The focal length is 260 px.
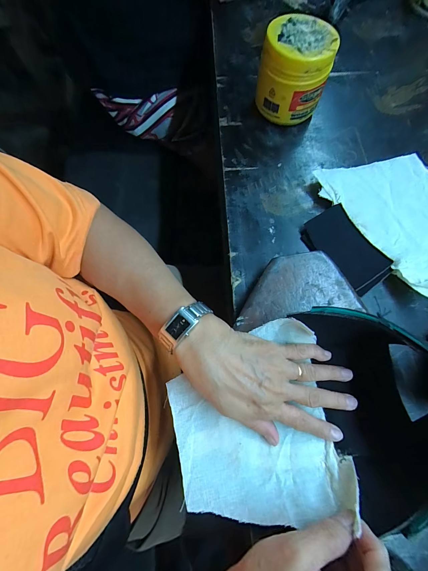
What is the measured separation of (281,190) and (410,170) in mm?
185

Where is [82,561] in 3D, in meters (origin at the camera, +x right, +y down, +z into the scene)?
(-0.133, 0.280, 0.265)

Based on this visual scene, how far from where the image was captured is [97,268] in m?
0.280

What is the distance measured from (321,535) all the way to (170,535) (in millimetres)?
280

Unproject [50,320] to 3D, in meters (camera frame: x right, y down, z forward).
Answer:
(-0.119, 0.026, 0.190)

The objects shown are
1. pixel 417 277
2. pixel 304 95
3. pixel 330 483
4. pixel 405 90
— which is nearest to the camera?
pixel 330 483

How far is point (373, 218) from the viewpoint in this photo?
351mm

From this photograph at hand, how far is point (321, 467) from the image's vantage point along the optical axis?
0.255 meters

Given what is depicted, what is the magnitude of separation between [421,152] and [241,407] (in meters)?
0.434

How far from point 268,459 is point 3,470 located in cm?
21.5

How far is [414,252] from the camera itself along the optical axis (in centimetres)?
33.4

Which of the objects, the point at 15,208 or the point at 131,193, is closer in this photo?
the point at 15,208

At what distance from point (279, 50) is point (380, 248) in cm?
27.2

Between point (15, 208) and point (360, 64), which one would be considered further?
point (360, 64)

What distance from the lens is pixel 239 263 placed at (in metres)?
0.341

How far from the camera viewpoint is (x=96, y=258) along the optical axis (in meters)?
0.275

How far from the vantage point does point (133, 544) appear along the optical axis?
0.376 m

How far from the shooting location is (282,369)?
0.815ft

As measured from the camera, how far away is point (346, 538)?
20.9cm

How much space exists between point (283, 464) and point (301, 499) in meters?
0.031

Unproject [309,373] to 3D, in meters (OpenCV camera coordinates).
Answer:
(0.097, 0.089, 0.265)

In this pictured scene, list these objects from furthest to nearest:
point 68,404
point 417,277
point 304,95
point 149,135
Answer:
point 149,135, point 304,95, point 417,277, point 68,404

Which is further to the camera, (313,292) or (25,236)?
(313,292)
